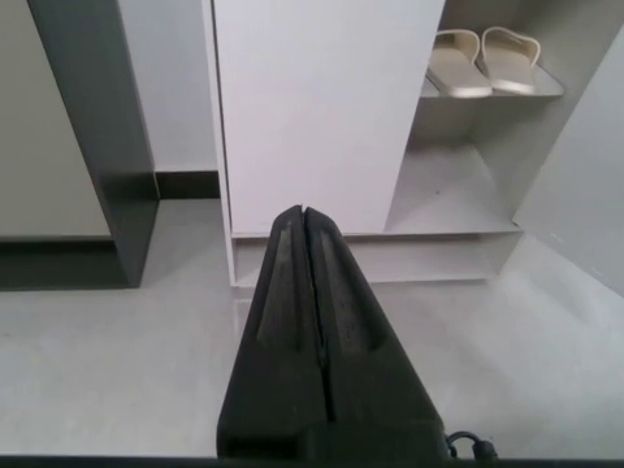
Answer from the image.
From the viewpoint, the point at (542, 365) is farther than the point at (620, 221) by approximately 12.3 cm.
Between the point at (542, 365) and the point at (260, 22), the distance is 68.3 cm.
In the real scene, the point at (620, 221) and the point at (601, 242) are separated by 4.1 cm, point to point.
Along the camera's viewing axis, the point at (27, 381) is 61.6 cm out.
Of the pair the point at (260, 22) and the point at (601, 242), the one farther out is the point at (601, 242).
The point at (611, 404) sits 70.3 cm from the camera.
